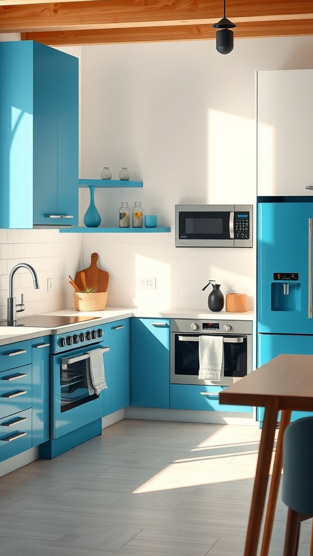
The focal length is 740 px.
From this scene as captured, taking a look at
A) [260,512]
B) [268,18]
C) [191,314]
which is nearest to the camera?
[260,512]

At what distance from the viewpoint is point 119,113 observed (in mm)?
6894

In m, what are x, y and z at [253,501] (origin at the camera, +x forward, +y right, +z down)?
(2.81, 0.37, 0.85)

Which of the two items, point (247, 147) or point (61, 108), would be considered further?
point (247, 147)

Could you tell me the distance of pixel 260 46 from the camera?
649 centimetres

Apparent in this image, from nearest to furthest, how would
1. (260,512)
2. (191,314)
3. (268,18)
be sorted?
(260,512) < (268,18) < (191,314)

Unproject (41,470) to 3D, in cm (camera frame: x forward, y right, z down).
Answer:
(499, -78, 131)

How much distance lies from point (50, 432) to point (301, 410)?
2.81 metres

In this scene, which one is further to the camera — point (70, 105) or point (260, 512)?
point (70, 105)

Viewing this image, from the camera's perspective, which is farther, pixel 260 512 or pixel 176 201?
pixel 176 201

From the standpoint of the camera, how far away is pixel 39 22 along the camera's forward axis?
5.25 metres

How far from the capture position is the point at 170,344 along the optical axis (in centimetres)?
633

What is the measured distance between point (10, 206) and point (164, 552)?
8.73ft

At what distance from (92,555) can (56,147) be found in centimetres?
304

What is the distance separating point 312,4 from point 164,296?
2.92 metres

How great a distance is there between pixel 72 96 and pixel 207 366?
2445mm

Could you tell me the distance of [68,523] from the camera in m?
3.99

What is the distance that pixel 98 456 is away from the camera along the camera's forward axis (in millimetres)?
5338

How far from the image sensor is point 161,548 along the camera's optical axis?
365 cm

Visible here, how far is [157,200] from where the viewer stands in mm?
6823

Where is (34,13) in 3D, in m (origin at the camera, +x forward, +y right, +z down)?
(5.24, -0.87, -1.88)

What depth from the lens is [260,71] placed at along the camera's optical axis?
5.83 m

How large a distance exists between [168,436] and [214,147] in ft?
8.54
